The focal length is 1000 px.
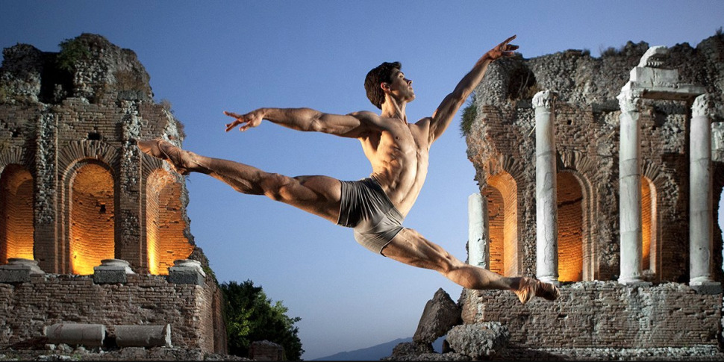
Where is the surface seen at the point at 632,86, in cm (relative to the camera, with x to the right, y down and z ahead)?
(636, -223, 2359)

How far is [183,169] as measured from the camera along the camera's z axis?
25.1 feet

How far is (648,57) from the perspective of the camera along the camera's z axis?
2383 cm

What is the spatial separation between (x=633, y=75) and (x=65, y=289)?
45.1ft

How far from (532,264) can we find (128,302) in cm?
947

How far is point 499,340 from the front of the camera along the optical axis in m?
20.4

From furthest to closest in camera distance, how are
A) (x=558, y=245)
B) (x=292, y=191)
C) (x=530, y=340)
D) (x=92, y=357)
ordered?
(x=558, y=245)
(x=530, y=340)
(x=92, y=357)
(x=292, y=191)

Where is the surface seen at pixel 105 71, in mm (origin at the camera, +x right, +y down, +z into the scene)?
(-6126, -2622, 23984)

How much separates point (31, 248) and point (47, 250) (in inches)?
87.6

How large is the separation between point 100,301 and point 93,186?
5.54 meters

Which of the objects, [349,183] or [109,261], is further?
[109,261]

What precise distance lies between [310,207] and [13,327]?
13.7 m

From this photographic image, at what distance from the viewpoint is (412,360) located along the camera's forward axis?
1806 cm

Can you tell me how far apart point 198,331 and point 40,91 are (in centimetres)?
808

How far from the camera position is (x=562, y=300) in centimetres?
2184

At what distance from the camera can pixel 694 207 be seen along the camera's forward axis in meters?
23.7

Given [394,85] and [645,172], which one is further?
[645,172]

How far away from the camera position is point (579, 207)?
85.3 feet

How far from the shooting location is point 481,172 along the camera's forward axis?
25438 millimetres

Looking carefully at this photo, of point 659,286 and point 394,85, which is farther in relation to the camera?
point 659,286

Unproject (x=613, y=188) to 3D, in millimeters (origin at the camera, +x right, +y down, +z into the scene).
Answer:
(6223, 184, 24797)

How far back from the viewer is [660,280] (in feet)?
78.8

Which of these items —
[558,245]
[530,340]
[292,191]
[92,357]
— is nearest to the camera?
[292,191]
